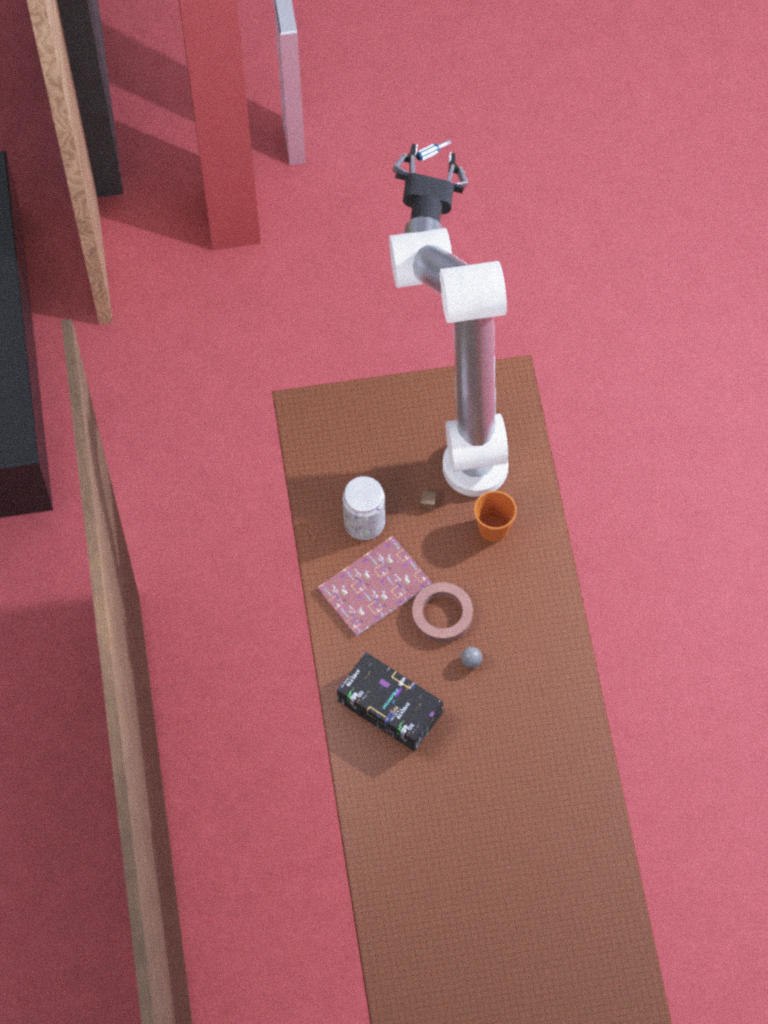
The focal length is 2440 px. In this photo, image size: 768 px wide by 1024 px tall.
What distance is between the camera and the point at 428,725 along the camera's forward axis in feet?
14.66

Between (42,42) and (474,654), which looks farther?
(42,42)

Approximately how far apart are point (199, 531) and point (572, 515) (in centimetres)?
87.3

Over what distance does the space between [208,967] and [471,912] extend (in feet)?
3.52

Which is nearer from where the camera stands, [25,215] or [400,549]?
[400,549]

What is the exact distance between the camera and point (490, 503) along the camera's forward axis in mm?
4655

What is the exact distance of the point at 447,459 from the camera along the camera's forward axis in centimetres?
471.0

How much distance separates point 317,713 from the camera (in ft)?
18.04

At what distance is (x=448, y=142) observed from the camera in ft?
15.35

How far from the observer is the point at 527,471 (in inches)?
186.49

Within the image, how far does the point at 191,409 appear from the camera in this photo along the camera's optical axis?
5.84 m

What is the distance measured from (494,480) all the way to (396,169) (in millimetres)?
622

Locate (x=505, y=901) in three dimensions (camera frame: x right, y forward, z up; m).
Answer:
(0.217, 4.363, -0.697)

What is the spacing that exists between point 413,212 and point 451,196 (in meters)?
0.09

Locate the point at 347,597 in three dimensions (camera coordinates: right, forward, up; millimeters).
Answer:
(-69, 4611, -162)

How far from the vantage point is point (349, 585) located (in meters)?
4.62

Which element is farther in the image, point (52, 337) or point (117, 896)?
point (52, 337)

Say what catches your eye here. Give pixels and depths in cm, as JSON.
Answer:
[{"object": "cube", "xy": [428, 500], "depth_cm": 468.2}, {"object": "cup", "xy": [494, 515], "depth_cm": 469.0}]
